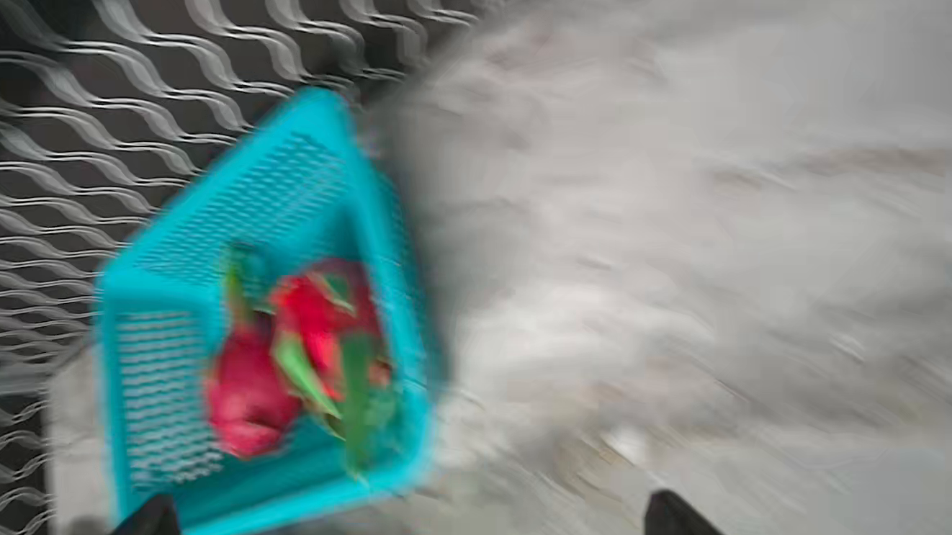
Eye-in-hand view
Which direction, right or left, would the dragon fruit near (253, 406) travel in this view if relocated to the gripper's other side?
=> right
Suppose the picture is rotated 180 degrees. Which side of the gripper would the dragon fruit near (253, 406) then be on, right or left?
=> right
